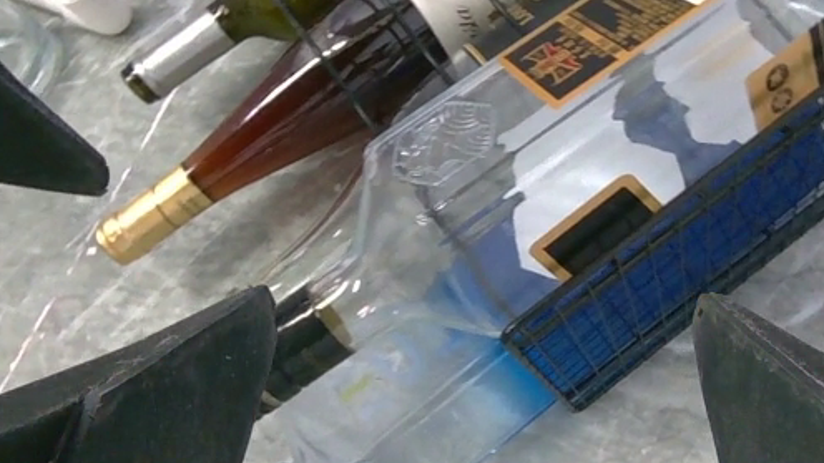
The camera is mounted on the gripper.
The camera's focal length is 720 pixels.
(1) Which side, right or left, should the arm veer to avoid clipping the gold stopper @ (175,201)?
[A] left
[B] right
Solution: B
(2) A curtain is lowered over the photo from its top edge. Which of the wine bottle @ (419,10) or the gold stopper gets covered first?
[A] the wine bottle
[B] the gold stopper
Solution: A
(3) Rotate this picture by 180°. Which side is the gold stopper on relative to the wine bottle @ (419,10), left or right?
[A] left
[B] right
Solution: B
